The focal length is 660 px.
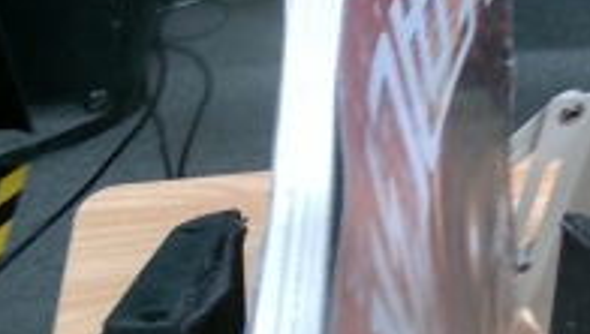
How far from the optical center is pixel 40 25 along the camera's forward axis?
1.38m

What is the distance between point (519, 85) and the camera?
5.024 ft

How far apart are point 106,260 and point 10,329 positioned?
816 mm

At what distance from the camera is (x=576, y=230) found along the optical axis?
0.10 m

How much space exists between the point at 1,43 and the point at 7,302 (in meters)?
0.44

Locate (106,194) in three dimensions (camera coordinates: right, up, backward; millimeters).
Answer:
(-121, -18, -430)

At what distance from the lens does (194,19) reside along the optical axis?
178.4 centimetres

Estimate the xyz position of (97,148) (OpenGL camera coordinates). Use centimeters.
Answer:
(-41.3, 3.5, -141.8)

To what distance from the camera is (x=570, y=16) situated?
5.749 feet

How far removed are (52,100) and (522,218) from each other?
1.39m

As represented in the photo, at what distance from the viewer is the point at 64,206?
51.00 inches

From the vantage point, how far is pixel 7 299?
1140 millimetres

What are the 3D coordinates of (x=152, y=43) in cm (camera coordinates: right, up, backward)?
(-35.0, 30.1, -167.7)

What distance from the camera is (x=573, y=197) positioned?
26.4 cm

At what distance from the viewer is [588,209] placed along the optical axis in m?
0.26
